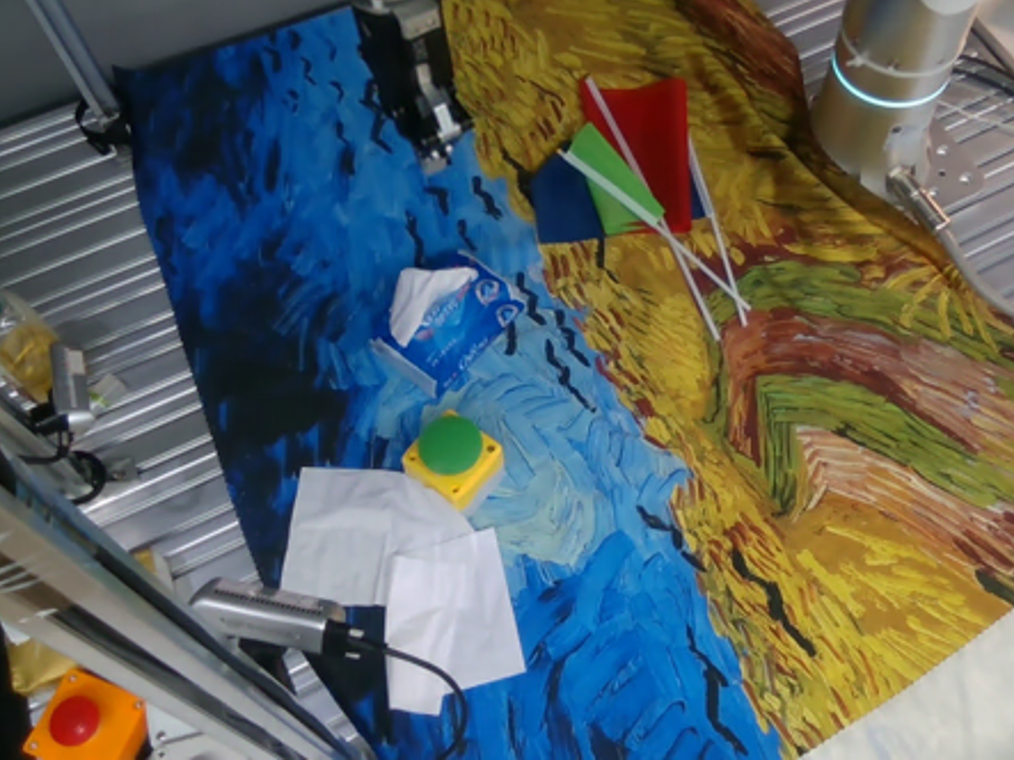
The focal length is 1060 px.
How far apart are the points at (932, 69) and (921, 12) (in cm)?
8.4
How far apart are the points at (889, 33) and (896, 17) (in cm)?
2.1
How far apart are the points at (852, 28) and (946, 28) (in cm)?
9.4
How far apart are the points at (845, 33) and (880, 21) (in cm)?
6.2
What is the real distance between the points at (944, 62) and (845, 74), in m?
0.100
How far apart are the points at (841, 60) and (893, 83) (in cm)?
6.5
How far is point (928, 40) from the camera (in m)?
1.002
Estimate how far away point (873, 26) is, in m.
1.015
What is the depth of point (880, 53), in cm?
103.2
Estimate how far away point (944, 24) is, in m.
0.986
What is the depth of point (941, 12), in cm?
97.1
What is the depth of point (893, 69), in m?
1.040
